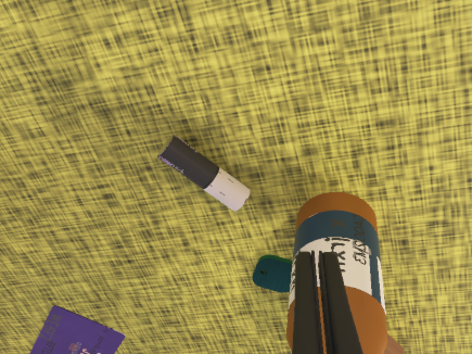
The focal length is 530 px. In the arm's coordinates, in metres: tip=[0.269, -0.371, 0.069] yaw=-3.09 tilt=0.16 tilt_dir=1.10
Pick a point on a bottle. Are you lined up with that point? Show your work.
Bottle: pixel (358, 259)
Where the gripper would land: (325, 38)
Error right in the picture ≈ 0.022 m
Error up in the picture ≈ -0.087 m
Picture right, in the arm's axes = (cos(yaw), sin(yaw)) = (cos(-3.09), sin(-3.09)) = (-0.999, -0.052)
Picture up, in the arm's axes = (-sin(yaw), cos(yaw)) = (0.052, -0.999)
Move = error right × picture right + error up × picture up = 0.022 × (-0.999, -0.052) + (-0.087) × (0.052, -0.999) = (-0.027, 0.086) m
Target = tip + move = (0.269, -0.371) + (-0.027, 0.086) = (0.242, -0.285) m
Length of the move = √((-0.027)² + 0.086²) = 0.090 m
Lined up (within 0.02 m)? 0.090 ≥ 0.02, so no
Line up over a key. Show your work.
Key: pixel (274, 273)
Where the gripper would land: (325, 38)
Error right in the picture ≈ -0.021 m
Error up in the picture ≈ -0.148 m
Picture right, in the arm's axes = (cos(yaw), sin(yaw)) = (cos(-3.09), sin(-3.09)) = (-0.999, -0.052)
Picture up, in the arm's axes = (-sin(yaw), cos(yaw)) = (0.052, -0.999)
Move = error right × picture right + error up × picture up = -0.021 × (-0.999, -0.052) + (-0.148) × (0.052, -0.999) = (0.013, 0.149) m
Target = tip + move = (0.269, -0.371) + (0.013, 0.149) = (0.282, -0.222) m
Length of the move = √(0.013² + 0.149²) = 0.150 m
Lined up already (within 0.02 m)? 0.150 ≥ 0.02, so no
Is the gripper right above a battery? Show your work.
Battery: pixel (204, 173)
Where the gripper would land: (325, 38)
Error right in the picture ≈ -0.056 m
Error up in the picture ≈ -0.069 m
Picture right, in the arm's axes = (cos(yaw), sin(yaw)) = (cos(-3.09), sin(-3.09)) = (-0.999, -0.052)
Picture up, in the arm's axes = (-sin(yaw), cos(yaw)) = (0.052, -0.999)
Move = error right × picture right + error up × picture up = -0.056 × (-0.999, -0.052) + (-0.069) × (0.052, -0.999) = (0.052, 0.072) m
Target = tip + move = (0.269, -0.371) + (0.052, 0.072) = (0.321, -0.299) m
Length of the move = √(0.052² + 0.072²) = 0.089 m
Lined up (within 0.02 m)? 0.089 ≥ 0.02, so no
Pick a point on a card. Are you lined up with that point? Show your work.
Card: pixel (75, 334)
Where the gripper would land: (325, 38)
Error right in the picture ≈ -0.162 m
Error up in the picture ≈ -0.231 m
Picture right, in the arm's axes = (cos(yaw), sin(yaw)) = (cos(-3.09), sin(-3.09)) = (-0.999, -0.052)
Picture up, in the arm's axes = (-sin(yaw), cos(yaw)) = (0.052, -0.999)
Move = error right × picture right + error up × picture up = -0.162 × (-0.999, -0.052) + (-0.231) × (0.052, -0.999) = (0.150, 0.239) m
Target = tip + move = (0.269, -0.371) + (0.150, 0.239) = (0.419, -0.132) m
Length of the move = √(0.150² + 0.239²) = 0.282 m
Lined up (within 0.02 m)? 0.282 ≥ 0.02, so no
